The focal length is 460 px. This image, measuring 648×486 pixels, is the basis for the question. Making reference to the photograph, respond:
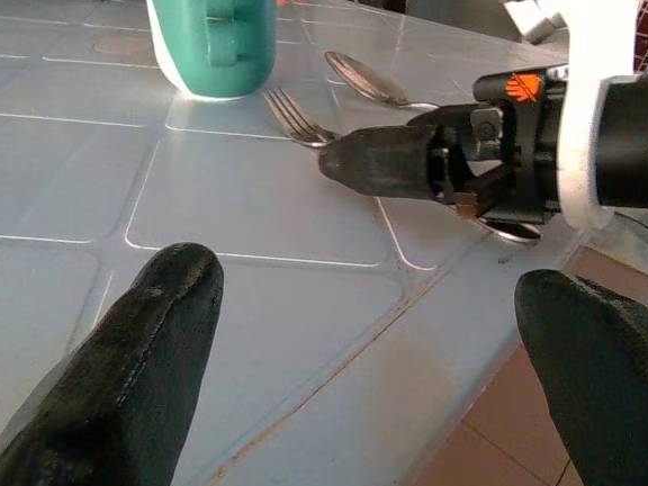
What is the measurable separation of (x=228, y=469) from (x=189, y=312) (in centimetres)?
5.7

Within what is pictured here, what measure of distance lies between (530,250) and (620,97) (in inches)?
2.89

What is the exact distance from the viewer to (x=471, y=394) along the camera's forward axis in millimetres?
145

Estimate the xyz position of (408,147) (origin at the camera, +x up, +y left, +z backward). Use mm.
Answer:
(36, -32, -173)

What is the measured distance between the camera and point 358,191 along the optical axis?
206mm

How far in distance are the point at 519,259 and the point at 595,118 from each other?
0.219 ft

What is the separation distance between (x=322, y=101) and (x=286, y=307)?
0.20 metres

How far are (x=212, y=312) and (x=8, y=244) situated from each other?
132 millimetres

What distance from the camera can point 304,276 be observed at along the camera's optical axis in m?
0.17

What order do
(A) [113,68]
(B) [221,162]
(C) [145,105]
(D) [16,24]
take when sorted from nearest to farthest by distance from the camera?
(B) [221,162] → (C) [145,105] → (A) [113,68] → (D) [16,24]

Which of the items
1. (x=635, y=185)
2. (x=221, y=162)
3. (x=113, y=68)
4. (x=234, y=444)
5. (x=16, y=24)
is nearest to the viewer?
(x=234, y=444)

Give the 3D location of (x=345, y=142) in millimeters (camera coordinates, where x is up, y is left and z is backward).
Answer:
(44, -10, -199)

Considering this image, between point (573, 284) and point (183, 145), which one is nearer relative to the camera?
point (573, 284)

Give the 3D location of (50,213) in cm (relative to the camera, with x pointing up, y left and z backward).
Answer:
(1.3, 11.6, -19.8)

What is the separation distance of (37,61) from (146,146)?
0.603 ft

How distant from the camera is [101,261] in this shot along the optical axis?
174mm

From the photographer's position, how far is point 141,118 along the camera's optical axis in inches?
10.96

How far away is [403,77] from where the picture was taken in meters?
0.39

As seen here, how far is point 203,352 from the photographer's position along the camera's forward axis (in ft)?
0.30

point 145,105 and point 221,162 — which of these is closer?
point 221,162

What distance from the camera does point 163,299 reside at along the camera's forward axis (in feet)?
0.25

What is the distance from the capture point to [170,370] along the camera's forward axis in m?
0.07

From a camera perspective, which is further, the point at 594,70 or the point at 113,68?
the point at 113,68
